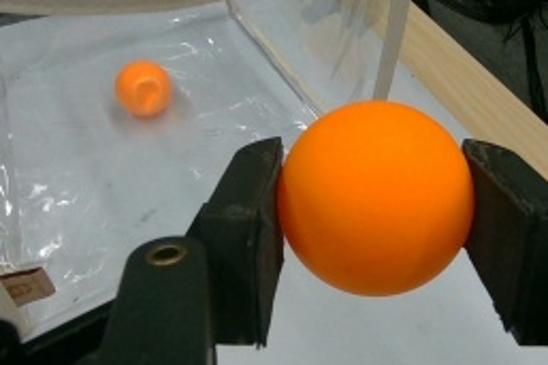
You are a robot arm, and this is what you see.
Operator: How wide must the gripper open to fit around the orange ball near 141,82 in cm? Round it.
Robot: roughly 4 centimeters
